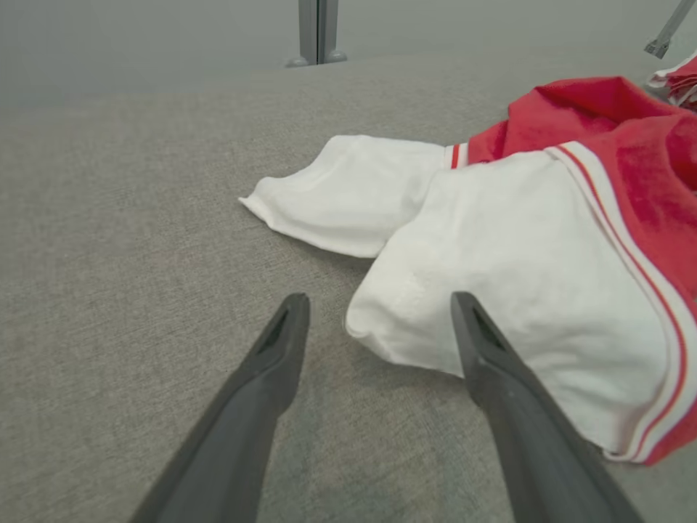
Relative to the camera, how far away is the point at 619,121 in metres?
0.232

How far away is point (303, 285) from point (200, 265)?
0.162 feet

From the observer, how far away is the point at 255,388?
76mm

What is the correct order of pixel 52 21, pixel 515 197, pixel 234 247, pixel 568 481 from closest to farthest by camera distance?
pixel 568 481 → pixel 515 197 → pixel 234 247 → pixel 52 21

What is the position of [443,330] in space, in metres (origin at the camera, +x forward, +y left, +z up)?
(0.110, -0.030, -0.022)

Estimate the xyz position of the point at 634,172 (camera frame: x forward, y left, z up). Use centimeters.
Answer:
(15.0, -13.3, 4.2)

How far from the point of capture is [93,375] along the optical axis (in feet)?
0.466

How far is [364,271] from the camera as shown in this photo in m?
0.176

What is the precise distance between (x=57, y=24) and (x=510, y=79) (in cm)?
52.0

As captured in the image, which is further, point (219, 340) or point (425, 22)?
point (425, 22)

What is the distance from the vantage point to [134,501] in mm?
118

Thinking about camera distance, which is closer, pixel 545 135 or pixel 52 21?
pixel 545 135

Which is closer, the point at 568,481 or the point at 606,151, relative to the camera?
the point at 568,481

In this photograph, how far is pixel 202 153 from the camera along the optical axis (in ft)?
0.749

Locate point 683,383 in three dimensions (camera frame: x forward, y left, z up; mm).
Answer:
(110, -120, -44)

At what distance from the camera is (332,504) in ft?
0.392

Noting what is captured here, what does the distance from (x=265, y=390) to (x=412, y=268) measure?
0.058 metres

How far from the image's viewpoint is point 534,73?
0.349 meters

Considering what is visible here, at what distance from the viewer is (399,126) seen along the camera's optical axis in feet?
0.848

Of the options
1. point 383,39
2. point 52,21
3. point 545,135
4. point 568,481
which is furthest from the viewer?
point 383,39

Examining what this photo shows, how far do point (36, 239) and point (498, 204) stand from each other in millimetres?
214

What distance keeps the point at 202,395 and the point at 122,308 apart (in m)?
0.055

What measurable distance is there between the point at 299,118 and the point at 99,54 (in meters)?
0.398
